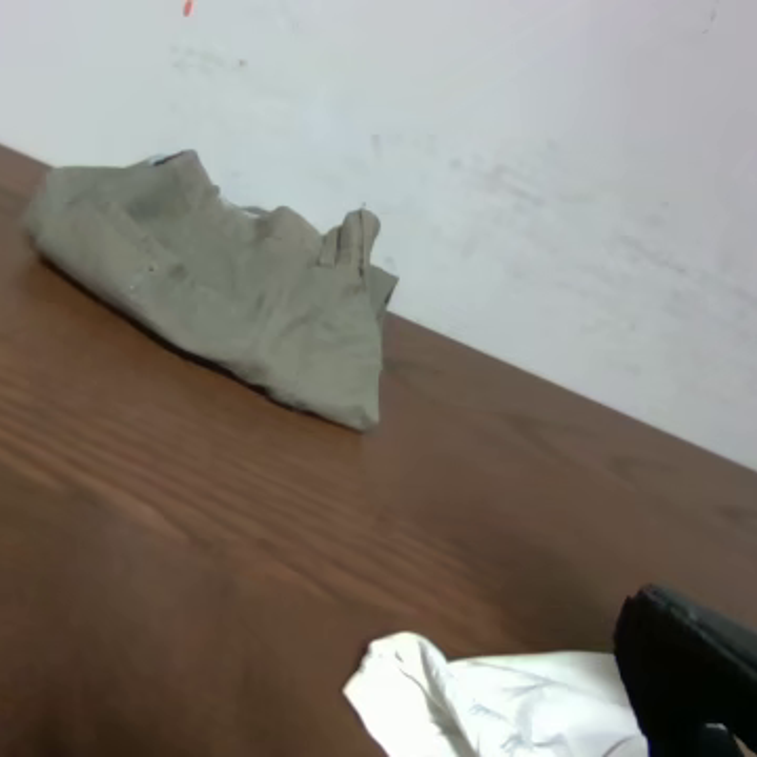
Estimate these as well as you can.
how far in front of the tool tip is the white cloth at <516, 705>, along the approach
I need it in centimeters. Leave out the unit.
14.3
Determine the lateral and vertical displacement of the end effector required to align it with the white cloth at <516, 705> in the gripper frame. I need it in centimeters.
9.8 right, 19.8 down
